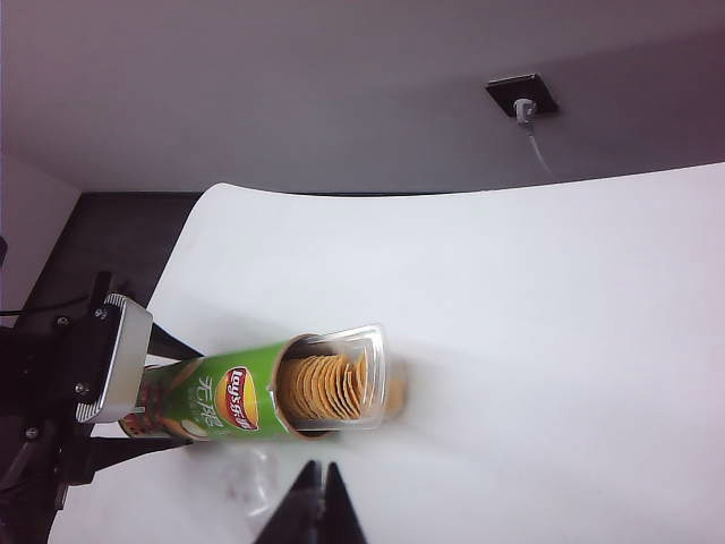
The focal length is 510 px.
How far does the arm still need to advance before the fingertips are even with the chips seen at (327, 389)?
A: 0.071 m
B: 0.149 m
B

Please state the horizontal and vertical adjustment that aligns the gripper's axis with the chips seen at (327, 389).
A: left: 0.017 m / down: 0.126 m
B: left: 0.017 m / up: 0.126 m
A

